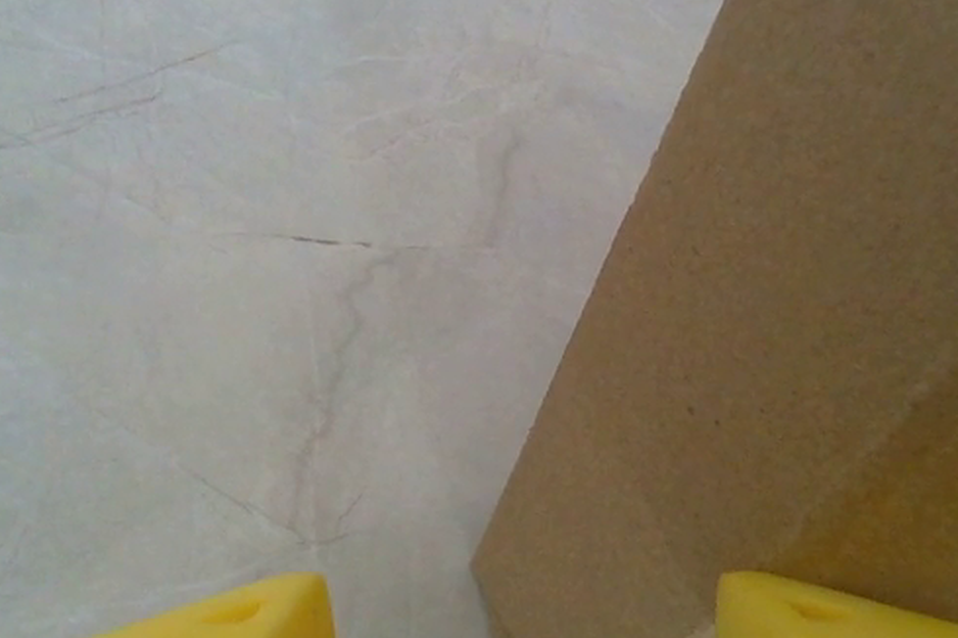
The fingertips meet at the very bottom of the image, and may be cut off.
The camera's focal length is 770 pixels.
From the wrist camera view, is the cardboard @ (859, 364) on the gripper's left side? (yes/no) no
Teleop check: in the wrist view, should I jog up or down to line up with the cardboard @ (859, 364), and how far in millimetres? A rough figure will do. up by 37
